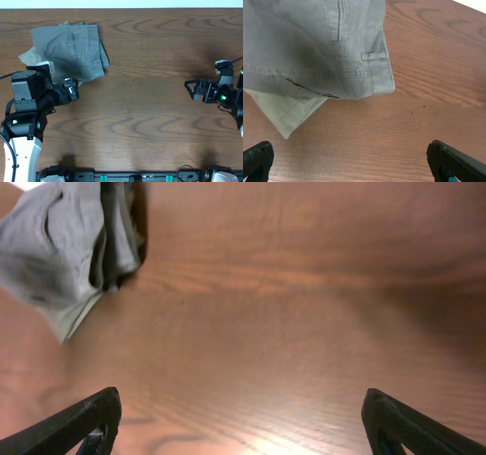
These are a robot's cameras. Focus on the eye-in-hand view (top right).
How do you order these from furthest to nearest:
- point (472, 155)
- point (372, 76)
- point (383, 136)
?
1. point (472, 155)
2. point (383, 136)
3. point (372, 76)

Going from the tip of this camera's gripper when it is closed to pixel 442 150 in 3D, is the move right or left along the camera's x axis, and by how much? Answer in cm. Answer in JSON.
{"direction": "right", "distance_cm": 4.8}

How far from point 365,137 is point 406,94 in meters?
0.134

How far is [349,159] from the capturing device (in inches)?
11.13

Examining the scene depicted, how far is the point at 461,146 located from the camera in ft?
1.276

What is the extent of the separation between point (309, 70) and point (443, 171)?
0.179 meters

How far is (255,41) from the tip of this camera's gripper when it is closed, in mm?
155

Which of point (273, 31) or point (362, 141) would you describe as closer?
point (273, 31)

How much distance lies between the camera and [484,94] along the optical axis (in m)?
0.472

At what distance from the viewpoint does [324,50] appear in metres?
0.224

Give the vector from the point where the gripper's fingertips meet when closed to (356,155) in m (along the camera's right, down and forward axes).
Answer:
(-0.006, 0.080, 0.195)

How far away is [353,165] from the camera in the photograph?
0.283 m

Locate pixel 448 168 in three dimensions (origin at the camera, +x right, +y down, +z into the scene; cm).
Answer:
(4.0, 3.7, 8.1)

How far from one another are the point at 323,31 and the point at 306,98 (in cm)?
10.3

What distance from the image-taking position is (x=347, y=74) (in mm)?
252

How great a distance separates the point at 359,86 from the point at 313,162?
5.65 inches

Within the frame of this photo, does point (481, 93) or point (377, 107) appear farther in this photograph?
point (481, 93)

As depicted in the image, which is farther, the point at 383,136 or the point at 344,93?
the point at 383,136

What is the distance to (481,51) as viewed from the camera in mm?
524

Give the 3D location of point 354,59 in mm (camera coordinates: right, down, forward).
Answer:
(-17, -51, 266)

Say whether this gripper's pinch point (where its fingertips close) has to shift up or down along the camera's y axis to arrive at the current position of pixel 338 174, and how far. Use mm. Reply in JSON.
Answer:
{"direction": "down", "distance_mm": 104}

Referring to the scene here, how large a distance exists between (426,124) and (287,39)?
0.318 meters

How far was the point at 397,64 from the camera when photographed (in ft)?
1.257

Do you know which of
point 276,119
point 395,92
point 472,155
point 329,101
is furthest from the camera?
point 472,155

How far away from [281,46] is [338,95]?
0.105 meters

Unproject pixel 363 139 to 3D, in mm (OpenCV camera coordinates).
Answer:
(-3, 89, 302)

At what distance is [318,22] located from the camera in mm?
217
